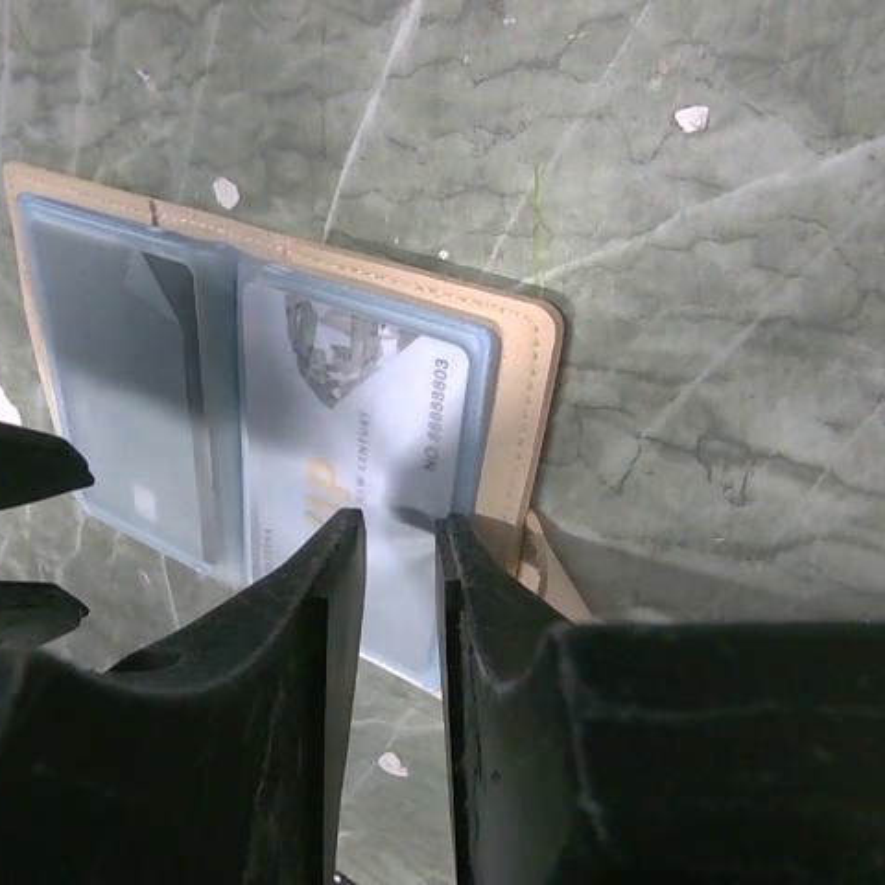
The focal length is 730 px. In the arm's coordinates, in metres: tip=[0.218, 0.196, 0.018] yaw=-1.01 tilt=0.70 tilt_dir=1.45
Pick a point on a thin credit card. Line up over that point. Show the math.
Thin credit card: pixel (360, 413)
Going straight down, the gripper lands at: (423, 511)
Offset right in the image ≈ -0.015 m
Offset up in the image ≈ 0.019 m
Image right, in the arm's axes = (cos(yaw), sin(yaw)) = (cos(-1.01), sin(-1.01)) = (0.532, -0.847)
Image up, in the arm's axes = (-sin(yaw), cos(yaw)) = (0.847, 0.532)
Move = offset right * image right + offset up * image up = -0.015 * (0.532, -0.847) + 0.019 * (0.847, 0.532) = (0.008, 0.023) m
Target = tip + move = (0.218, 0.196) + (0.008, 0.023) = (0.226, 0.219) m
Distance to move = sqrt(0.008^2 + 0.023^2) = 0.024 m
Lined up already (within 0.02 m)? 0.024 >= 0.02, so no
